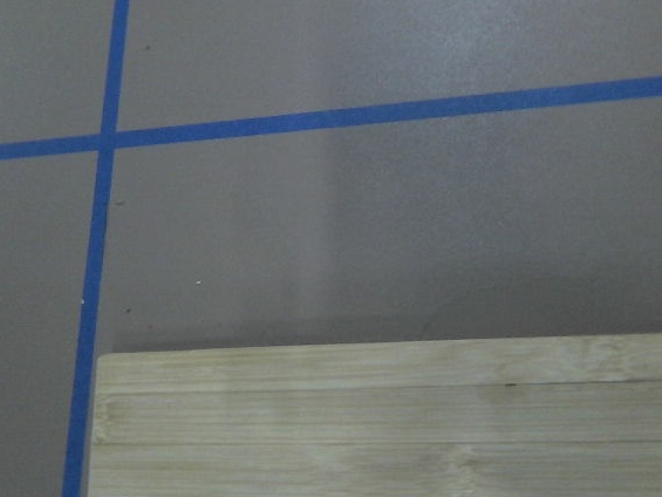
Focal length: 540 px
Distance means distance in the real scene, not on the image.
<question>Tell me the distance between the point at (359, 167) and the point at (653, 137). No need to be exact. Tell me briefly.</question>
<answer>About 0.14 m.</answer>
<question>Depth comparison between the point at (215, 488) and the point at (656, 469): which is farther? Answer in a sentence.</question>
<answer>I think the point at (215, 488).</answer>
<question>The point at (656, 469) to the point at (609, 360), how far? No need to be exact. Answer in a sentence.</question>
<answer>They're about 0.04 m apart.</answer>
